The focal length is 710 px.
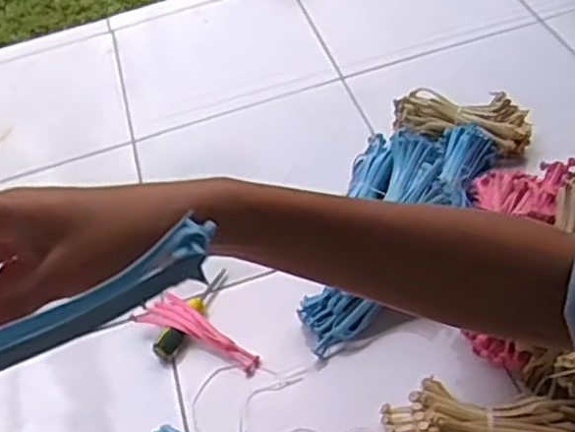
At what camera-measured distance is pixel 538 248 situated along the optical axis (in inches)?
14.12

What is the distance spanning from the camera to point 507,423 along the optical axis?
0.760 metres

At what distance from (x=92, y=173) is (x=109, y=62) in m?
0.308

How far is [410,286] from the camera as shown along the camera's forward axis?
35.8 centimetres

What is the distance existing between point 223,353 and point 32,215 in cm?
65.3

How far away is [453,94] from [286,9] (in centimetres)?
39.7

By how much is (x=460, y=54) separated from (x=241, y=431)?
0.797 meters

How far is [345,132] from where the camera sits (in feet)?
4.111

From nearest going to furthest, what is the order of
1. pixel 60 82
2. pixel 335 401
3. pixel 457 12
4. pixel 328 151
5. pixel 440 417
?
1. pixel 440 417
2. pixel 335 401
3. pixel 328 151
4. pixel 60 82
5. pixel 457 12

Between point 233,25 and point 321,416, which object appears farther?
point 233,25

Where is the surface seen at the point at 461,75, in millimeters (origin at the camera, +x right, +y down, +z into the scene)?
(325, -262, 1335)

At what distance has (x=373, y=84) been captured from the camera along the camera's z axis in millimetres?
1261

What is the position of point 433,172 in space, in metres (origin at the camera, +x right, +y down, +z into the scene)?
(0.192, -0.057, 0.934)

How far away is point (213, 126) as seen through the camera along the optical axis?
4.116ft

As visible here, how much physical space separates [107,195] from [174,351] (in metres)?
0.650

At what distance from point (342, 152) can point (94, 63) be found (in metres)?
0.537

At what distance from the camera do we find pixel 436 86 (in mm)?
1361

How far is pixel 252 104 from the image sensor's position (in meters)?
1.247

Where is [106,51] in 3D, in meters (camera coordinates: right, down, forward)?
(-0.359, -0.325, 1.447)

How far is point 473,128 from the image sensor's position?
1.026 meters

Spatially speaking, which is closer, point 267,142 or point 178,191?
point 178,191

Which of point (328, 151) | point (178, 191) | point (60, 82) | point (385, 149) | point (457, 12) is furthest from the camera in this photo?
point (457, 12)

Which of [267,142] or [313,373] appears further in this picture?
[267,142]
